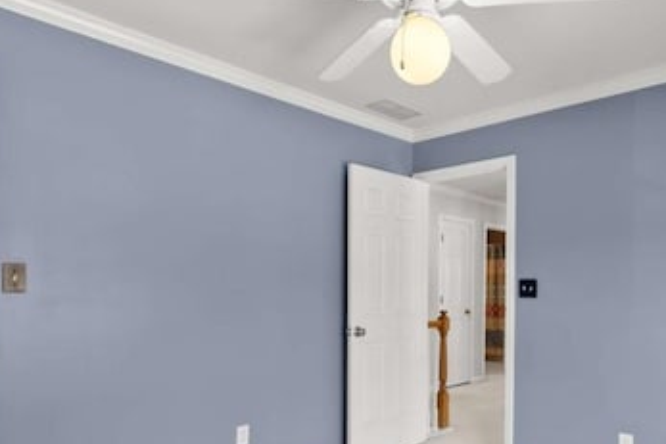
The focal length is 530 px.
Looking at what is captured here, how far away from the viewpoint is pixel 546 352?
3272 millimetres

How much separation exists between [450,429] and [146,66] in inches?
140

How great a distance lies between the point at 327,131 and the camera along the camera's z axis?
145 inches

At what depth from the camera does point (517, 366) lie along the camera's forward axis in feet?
11.1

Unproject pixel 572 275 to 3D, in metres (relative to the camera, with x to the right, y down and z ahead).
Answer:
(1.52, 0.34, 3.19)

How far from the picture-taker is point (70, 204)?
102 inches

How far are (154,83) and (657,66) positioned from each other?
274 centimetres

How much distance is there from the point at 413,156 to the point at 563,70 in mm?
1514

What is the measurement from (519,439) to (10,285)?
3018 mm

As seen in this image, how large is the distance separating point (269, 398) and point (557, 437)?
1832 millimetres

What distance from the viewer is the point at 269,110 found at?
11.1 ft

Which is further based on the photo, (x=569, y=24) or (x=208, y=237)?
(x=208, y=237)

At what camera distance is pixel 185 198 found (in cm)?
298

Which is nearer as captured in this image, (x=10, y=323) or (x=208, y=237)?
(x=10, y=323)

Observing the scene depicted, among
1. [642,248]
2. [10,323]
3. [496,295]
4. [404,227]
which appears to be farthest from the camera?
[496,295]

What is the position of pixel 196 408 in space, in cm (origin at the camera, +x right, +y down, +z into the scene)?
(-73, 103, 292)

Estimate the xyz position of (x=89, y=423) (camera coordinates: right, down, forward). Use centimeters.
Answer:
(-113, 96, 255)

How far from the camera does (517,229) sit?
350 cm

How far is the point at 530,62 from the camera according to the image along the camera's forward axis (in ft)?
9.57

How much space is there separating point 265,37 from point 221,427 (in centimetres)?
212

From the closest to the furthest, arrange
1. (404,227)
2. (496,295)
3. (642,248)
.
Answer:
(642,248) → (404,227) → (496,295)

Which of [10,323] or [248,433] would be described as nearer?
[10,323]

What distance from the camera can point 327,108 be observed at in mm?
3667
